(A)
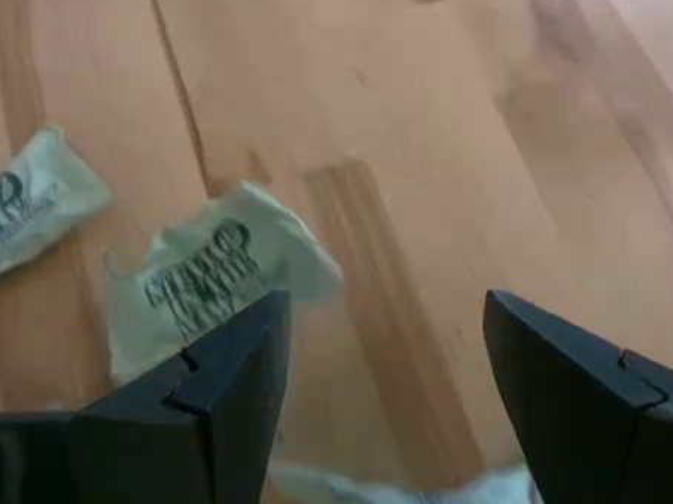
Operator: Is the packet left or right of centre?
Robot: left
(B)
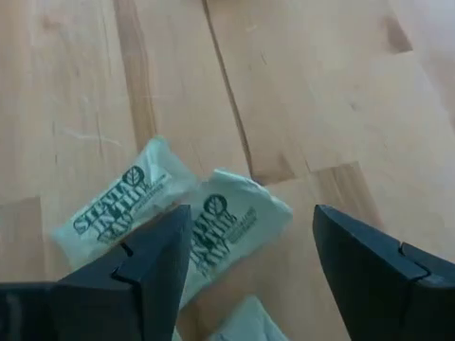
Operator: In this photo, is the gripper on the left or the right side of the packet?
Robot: right
